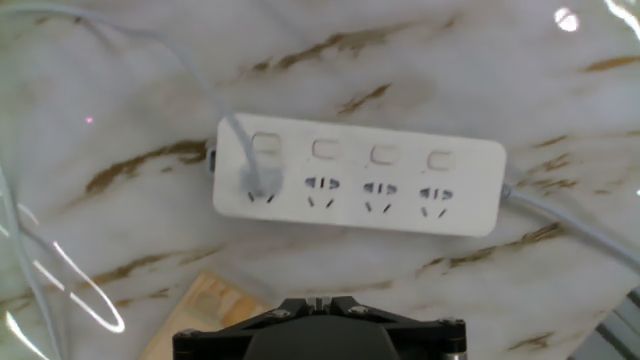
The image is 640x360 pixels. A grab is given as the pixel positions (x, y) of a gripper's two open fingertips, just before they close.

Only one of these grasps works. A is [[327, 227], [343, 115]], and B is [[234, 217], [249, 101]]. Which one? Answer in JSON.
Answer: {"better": "A", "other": "off_balance"}

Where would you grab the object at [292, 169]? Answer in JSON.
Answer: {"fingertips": [[351, 231], [365, 115]]}

